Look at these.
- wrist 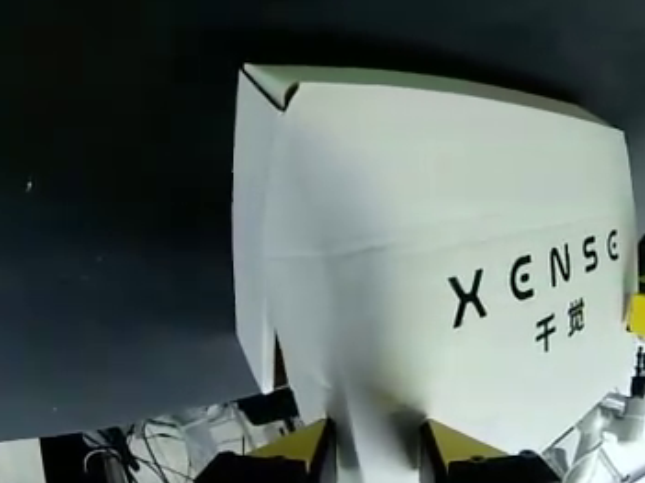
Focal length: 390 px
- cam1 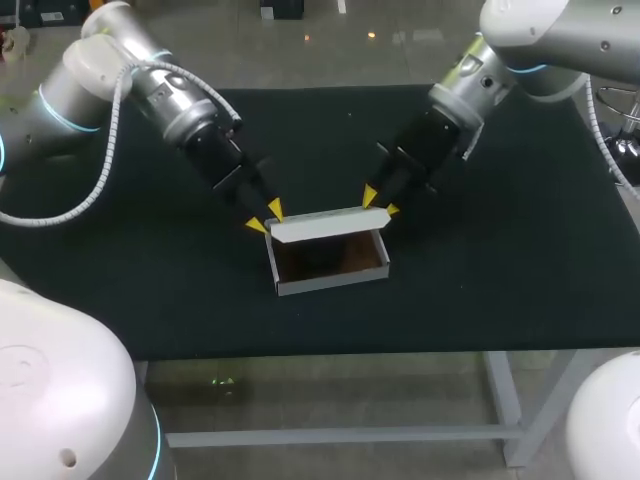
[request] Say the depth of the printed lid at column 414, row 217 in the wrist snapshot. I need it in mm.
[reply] roughly 99 millimetres
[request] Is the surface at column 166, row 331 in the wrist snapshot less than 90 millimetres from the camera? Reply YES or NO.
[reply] NO
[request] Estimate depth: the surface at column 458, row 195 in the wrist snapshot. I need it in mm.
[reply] roughly 104 millimetres
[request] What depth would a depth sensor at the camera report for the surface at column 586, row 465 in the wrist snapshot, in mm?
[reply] roughly 990 millimetres
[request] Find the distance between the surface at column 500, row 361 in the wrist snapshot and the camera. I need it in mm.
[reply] roughly 117 millimetres
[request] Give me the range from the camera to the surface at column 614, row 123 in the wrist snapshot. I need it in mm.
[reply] roughly 227 millimetres
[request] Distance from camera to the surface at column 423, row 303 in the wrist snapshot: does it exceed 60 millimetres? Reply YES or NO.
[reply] YES
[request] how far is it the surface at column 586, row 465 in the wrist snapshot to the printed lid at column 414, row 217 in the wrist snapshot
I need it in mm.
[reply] roughly 1516 millimetres
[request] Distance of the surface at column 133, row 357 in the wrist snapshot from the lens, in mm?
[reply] roughly 182 millimetres
